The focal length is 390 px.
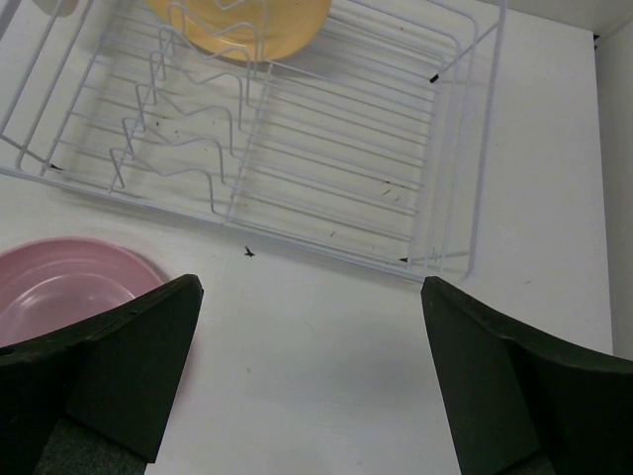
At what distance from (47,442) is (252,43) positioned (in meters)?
0.40

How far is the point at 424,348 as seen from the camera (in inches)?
16.17

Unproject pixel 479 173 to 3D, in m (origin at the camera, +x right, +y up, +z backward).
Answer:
(0.182, 0.072, -0.458)

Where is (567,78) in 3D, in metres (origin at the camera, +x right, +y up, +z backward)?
(0.333, 0.214, -0.528)

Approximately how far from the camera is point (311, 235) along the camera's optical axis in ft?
1.35

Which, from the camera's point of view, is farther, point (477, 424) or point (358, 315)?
point (358, 315)

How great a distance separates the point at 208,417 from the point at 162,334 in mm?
282

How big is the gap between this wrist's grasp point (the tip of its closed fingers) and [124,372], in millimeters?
70

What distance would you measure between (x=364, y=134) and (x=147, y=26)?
0.869 ft

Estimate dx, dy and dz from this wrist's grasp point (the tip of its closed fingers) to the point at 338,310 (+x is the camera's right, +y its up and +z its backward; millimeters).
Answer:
(20, -59, -252)

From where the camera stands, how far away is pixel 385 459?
0.38m

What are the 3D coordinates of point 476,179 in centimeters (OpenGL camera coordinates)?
(18.1, 6.6, -46.4)

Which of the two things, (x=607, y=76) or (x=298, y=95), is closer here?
(x=298, y=95)

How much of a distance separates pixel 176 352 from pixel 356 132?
36.3cm

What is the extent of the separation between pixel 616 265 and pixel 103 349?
58.2cm

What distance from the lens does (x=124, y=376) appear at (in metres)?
0.10

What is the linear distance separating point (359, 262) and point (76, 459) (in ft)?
1.13

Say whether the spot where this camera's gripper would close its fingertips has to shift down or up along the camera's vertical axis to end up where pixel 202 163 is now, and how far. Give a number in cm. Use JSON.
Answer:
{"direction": "up", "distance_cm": 9.3}

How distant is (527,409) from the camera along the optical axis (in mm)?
69

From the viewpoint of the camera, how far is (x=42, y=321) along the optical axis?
343mm

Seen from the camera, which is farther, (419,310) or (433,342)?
(419,310)

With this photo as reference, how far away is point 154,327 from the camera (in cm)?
11.4

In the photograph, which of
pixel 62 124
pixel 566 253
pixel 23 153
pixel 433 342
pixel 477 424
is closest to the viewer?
pixel 477 424

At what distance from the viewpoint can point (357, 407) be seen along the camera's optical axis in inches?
15.17

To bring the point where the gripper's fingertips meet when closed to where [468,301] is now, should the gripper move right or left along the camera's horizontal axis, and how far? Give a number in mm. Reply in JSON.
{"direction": "right", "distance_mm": 48}

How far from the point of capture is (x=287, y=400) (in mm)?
374

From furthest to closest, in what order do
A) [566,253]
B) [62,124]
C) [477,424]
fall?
1. [566,253]
2. [62,124]
3. [477,424]
